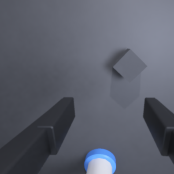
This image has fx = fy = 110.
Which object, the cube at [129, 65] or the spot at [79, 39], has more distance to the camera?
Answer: spot at [79, 39]
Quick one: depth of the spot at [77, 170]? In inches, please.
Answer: 15.1
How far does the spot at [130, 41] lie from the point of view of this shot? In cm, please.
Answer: 22.3
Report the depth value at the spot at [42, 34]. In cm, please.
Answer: 26.2
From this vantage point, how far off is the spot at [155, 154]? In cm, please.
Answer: 30.5
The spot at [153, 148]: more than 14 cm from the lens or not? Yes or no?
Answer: Yes.
